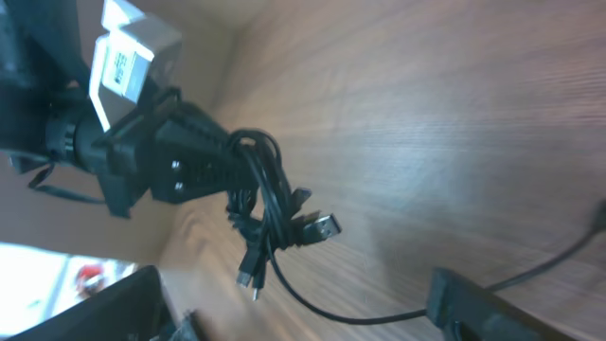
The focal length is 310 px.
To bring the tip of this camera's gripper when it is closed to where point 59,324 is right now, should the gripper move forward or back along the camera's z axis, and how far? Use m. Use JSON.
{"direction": "back", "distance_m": 0.036}

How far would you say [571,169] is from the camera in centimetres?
18.4

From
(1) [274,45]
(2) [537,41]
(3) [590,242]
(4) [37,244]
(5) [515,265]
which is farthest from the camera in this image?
(4) [37,244]

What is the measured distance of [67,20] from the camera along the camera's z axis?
213mm

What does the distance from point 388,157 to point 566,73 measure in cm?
14.6

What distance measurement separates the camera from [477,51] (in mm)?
259

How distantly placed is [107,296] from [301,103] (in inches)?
17.30

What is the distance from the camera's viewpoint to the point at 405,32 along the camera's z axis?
1.112ft

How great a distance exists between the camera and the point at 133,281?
0.079 metres

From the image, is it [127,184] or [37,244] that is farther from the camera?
[37,244]

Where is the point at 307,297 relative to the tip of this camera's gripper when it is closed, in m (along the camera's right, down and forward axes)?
(0.008, 0.107, 0.246)

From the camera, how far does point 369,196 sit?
310mm

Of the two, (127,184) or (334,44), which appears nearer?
(127,184)

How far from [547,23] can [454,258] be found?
0.183 meters

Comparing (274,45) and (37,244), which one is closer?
(274,45)

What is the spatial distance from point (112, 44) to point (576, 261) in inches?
11.16

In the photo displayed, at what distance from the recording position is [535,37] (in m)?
0.224

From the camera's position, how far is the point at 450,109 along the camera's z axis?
0.264 m

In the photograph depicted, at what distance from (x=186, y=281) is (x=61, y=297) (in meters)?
1.849

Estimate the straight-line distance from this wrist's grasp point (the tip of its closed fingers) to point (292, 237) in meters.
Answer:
0.092

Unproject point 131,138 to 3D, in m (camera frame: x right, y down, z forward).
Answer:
(-0.106, -0.019, 0.191)

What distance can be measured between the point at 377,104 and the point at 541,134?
0.166 m

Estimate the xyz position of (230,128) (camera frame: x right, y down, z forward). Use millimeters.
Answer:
(-167, -100, 740)

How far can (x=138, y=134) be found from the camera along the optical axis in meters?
0.195

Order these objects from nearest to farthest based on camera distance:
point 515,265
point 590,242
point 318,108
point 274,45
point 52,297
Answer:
point 590,242 → point 515,265 → point 318,108 → point 274,45 → point 52,297

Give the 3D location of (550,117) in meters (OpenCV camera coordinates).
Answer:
(0.165, -0.034, 0.200)

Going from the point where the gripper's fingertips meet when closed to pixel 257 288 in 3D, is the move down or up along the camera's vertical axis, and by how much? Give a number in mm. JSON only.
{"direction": "down", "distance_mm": 37}
